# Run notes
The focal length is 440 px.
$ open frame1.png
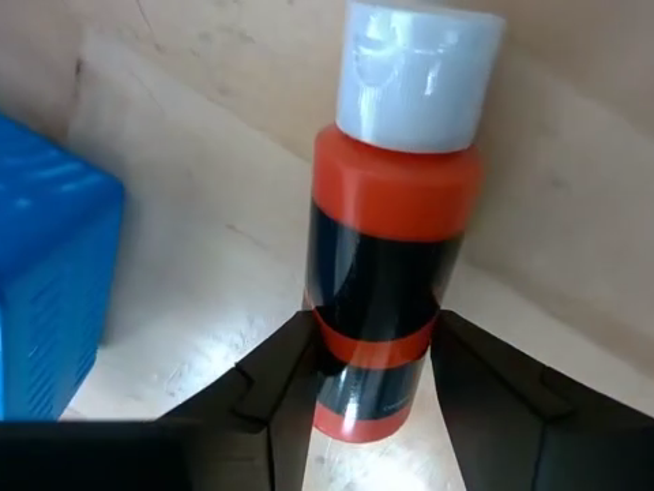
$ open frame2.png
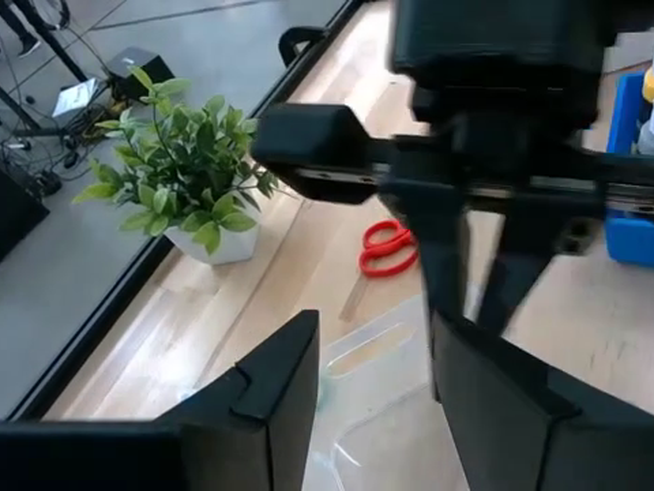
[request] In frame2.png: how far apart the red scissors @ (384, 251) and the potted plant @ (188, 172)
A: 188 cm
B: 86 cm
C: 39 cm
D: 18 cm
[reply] D
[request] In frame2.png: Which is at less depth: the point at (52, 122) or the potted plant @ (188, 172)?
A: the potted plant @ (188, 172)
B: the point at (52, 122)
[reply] A
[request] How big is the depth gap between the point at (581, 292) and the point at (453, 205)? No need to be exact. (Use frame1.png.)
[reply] 2 cm
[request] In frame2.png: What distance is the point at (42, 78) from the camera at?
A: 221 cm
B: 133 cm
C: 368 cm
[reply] C
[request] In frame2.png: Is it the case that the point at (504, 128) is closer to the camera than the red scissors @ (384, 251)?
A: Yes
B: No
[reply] A
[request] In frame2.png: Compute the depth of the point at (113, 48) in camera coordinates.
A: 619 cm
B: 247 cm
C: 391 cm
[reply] C
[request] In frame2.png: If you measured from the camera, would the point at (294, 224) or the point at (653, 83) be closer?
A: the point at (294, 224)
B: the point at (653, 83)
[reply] B
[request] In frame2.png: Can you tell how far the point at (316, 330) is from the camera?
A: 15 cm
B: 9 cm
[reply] B
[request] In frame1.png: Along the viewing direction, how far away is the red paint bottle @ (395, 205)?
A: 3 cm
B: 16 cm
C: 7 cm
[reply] C
